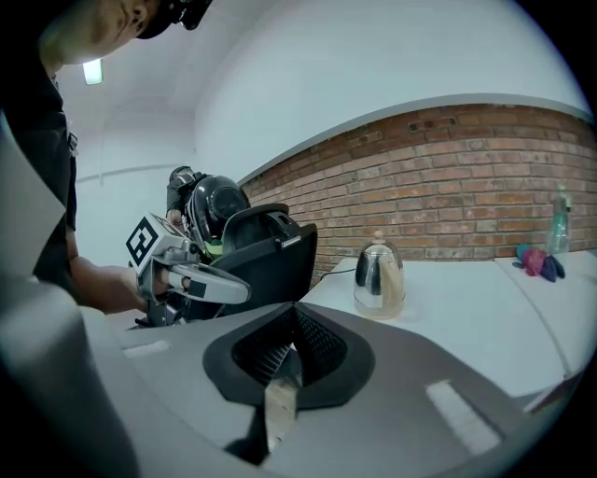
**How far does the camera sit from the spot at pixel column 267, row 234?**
It's about 49.5 centimeters away.

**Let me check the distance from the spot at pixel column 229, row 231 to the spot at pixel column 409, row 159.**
Around 80.0 centimeters, point to point.

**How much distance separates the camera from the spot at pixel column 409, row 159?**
Depth: 49.4 centimeters.

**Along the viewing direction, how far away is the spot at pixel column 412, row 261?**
Somewhere near 57.3 centimeters.

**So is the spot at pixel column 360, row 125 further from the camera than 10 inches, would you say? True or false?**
true

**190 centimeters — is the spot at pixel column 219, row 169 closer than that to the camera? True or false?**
true

